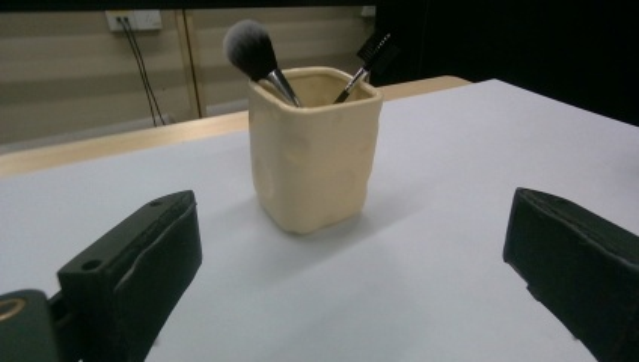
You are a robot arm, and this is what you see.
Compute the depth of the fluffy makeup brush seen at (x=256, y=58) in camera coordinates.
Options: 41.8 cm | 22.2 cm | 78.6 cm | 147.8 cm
22.2 cm
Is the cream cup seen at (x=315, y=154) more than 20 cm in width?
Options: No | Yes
No
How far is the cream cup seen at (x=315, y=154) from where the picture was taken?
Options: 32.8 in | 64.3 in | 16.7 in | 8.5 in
8.5 in
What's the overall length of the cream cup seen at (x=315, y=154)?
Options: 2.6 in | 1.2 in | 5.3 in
5.3 in
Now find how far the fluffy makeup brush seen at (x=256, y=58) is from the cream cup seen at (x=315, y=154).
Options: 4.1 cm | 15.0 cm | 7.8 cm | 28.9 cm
7.8 cm
